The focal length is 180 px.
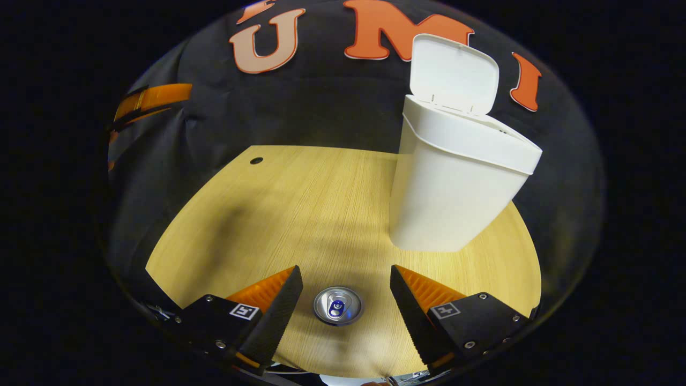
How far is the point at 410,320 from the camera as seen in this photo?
0.262ft

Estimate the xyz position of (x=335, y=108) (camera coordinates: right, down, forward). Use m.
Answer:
(-0.027, -0.320, 0.476)

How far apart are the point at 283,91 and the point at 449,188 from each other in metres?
0.559

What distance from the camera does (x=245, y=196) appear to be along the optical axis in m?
0.417

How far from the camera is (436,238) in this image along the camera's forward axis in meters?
0.262

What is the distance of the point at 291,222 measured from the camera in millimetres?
361

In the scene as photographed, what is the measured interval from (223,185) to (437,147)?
1.839 feet

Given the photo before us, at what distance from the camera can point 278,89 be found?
1.396ft

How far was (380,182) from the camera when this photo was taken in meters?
0.463

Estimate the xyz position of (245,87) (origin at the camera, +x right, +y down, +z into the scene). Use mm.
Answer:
(-340, -428, 399)

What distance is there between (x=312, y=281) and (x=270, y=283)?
0.174m

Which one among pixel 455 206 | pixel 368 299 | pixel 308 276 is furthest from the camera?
pixel 308 276

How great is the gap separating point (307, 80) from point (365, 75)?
0.173 meters

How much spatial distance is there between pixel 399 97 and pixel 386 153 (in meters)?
0.239

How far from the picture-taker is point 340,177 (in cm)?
48.6

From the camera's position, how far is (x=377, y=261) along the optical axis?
0.946 ft

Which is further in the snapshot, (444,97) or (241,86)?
(241,86)

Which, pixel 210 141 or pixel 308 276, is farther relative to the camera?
pixel 210 141

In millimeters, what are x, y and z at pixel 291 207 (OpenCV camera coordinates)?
(-127, 26, 398)

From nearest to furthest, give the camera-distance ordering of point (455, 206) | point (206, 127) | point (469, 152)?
point (469, 152) → point (455, 206) → point (206, 127)

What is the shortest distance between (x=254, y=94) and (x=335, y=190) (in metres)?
0.475

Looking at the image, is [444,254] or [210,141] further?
[210,141]

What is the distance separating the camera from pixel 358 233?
1.113 feet
